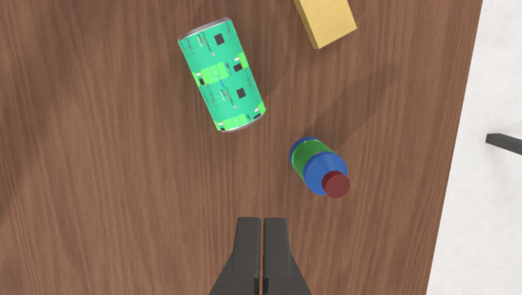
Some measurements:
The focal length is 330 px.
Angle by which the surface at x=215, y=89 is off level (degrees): 28°
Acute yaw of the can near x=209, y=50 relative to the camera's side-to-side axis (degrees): 69°
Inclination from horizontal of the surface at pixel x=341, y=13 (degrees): 0°
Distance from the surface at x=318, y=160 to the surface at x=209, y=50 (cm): 17.9 cm
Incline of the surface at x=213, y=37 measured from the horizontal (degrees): 9°
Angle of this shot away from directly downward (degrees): 20°
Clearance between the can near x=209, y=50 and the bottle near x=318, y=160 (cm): 7.4 cm
